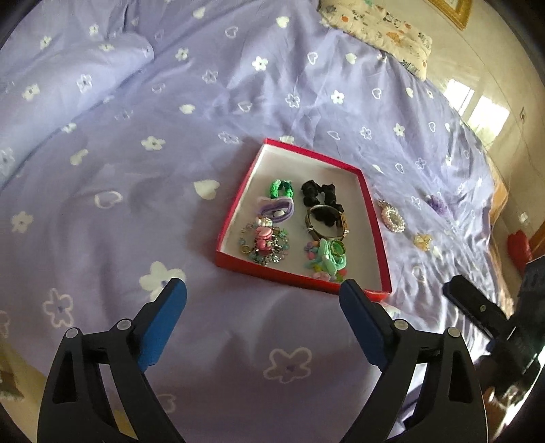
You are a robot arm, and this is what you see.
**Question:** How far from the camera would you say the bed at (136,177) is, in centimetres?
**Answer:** Approx. 25.4 centimetres.

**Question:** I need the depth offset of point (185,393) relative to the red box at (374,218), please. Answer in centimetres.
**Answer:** Approx. -18.2 centimetres.

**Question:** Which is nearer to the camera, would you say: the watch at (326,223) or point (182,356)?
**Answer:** Point (182,356).

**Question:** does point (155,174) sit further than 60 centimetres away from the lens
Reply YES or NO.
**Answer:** NO.

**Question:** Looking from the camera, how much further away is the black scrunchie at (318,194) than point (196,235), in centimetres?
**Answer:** Approx. 11.1 centimetres.

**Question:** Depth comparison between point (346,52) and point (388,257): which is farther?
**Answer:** Point (346,52).

